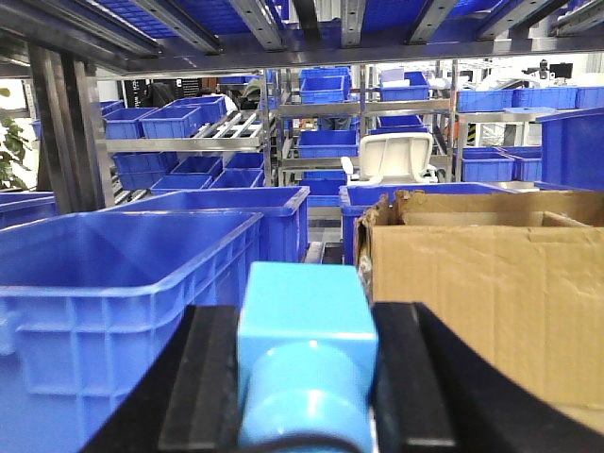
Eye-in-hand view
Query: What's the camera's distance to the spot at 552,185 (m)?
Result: Roughly 1.034m.
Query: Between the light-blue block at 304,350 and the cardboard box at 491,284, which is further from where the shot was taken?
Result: The cardboard box.
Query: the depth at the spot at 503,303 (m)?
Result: Roughly 0.412m.
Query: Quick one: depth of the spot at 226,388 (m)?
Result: Roughly 0.085m.
